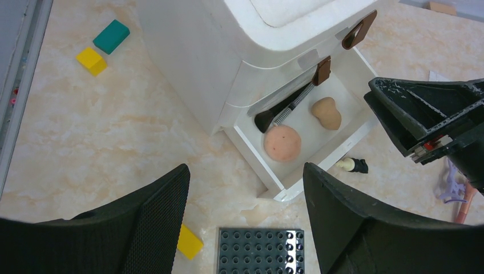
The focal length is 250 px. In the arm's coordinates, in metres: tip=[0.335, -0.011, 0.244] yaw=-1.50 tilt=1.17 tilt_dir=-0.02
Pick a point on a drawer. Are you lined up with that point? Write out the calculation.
Drawer: pixel (319, 142)
Spot straight below the gripper: (212, 193)
Gap right in the picture: about 0.172 m
Gap up in the picture: about 0.083 m
Picture right, in the arm's axes = (cos(yaw), sin(yaw)) = (cos(-1.50), sin(-1.50)) = (0.071, -0.997)
Picture up, in the arm's axes = (-sin(yaw), cos(yaw)) = (0.997, 0.071)
Move = gap right * picture right + gap up * picture up = 0.172 * (0.071, -0.997) + 0.083 * (0.997, 0.071) = (0.095, -0.166) m
Target = tip + move = (0.335, -0.011) + (0.095, -0.166) = (0.430, -0.177) m
Distance to move = sqrt(0.095^2 + (-0.166)^2) = 0.191 m
Lined up (within 0.02 m)? 0.191 >= 0.02, so no
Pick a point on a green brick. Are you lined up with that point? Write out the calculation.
Green brick: pixel (115, 33)
Spot straight below the gripper: (212, 193)
Gap right in the picture: about -0.158 m
Gap up in the picture: about 0.229 m
Picture right, in the arm's axes = (cos(yaw), sin(yaw)) = (cos(-1.50), sin(-1.50)) = (0.071, -0.997)
Picture up, in the arm's axes = (-sin(yaw), cos(yaw)) = (0.997, 0.071)
Move = gap right * picture right + gap up * picture up = -0.158 * (0.071, -0.997) + 0.229 * (0.997, 0.071) = (0.217, 0.174) m
Target = tip + move = (0.335, -0.011) + (0.217, 0.174) = (0.552, 0.163) m
Distance to move = sqrt(0.217^2 + 0.174^2) = 0.278 m
Lined up (within 0.02 m)? 0.278 >= 0.02, so no
